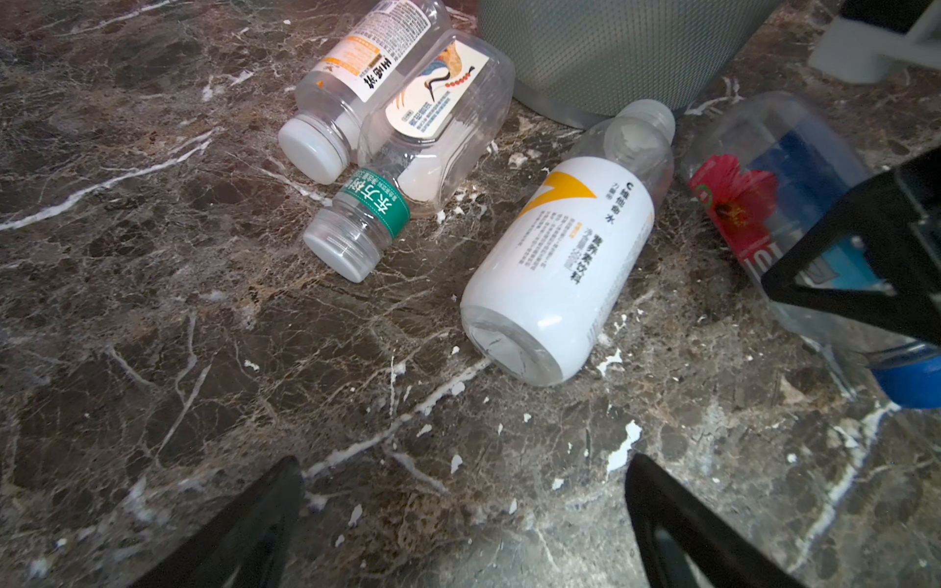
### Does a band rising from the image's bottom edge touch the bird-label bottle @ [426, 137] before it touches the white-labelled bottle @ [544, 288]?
no

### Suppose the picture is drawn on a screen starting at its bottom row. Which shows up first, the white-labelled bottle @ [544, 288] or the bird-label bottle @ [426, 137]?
the white-labelled bottle

